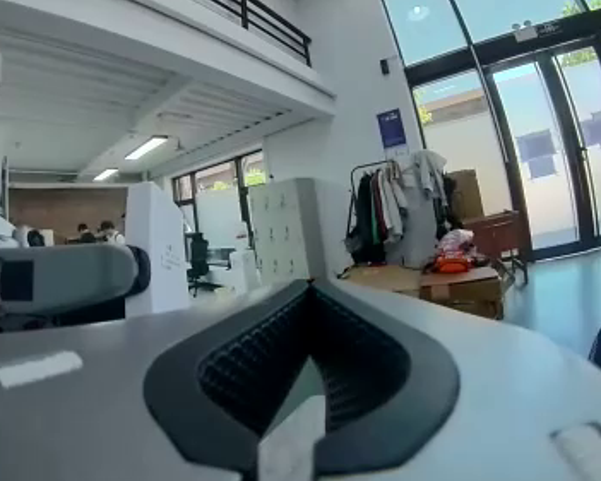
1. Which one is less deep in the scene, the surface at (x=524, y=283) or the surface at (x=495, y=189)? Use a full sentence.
Weighing the surface at (x=524, y=283) against the surface at (x=495, y=189) for camera distance, the nearer is the surface at (x=524, y=283).
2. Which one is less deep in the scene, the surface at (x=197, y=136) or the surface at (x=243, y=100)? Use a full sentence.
Weighing the surface at (x=197, y=136) against the surface at (x=243, y=100) for camera distance, the nearer is the surface at (x=243, y=100).
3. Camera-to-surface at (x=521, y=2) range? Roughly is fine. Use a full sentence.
Judging by eye, the surface at (x=521, y=2) is 1.5 meters from the camera.
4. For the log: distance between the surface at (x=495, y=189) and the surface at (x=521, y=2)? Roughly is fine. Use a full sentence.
The surface at (x=495, y=189) and the surface at (x=521, y=2) sit about 2.3 meters from each other.
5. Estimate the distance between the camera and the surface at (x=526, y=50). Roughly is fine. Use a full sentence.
From where the picture was taken, the surface at (x=526, y=50) is about 1.7 meters away.
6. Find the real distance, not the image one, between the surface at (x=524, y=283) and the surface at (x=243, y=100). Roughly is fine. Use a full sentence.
A straight line from the surface at (x=524, y=283) to the surface at (x=243, y=100) would be 3.6 meters long.
